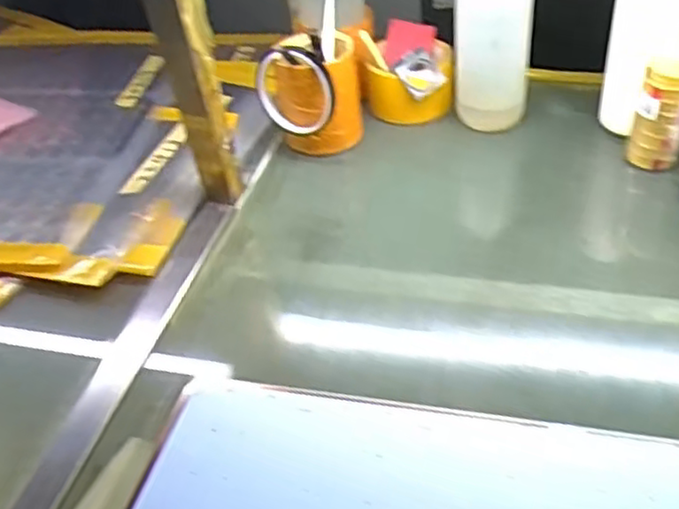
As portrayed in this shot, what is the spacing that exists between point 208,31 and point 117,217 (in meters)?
0.209

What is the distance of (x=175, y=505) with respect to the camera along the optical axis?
0.459m

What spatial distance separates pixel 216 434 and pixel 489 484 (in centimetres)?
19.1

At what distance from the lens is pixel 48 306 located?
2.029 ft

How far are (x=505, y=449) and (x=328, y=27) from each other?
45.5 cm

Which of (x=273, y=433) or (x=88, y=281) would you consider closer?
(x=273, y=433)

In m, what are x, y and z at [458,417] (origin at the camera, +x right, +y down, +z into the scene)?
(0.083, 0.114, 0.483)

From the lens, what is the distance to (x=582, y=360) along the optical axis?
50.3 cm

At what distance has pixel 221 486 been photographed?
1.523 feet

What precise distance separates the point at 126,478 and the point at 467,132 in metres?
0.486

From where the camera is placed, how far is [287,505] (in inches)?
17.65

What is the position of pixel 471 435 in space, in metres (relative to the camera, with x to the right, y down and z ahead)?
(0.090, 0.124, 0.471)

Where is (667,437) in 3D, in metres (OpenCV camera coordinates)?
(0.223, 0.125, 0.458)

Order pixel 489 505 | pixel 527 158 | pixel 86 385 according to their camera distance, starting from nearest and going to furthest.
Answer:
pixel 489 505, pixel 86 385, pixel 527 158

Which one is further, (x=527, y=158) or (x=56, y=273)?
(x=527, y=158)

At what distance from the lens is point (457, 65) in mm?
715

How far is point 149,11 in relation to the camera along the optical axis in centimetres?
56.7

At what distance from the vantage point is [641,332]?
20.42 inches

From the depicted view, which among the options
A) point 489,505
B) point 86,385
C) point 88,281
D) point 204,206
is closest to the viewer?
point 489,505

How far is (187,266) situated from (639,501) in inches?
16.01

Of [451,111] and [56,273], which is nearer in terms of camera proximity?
[56,273]

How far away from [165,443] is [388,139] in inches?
15.75

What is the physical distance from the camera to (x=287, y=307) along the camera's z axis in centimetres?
57.5
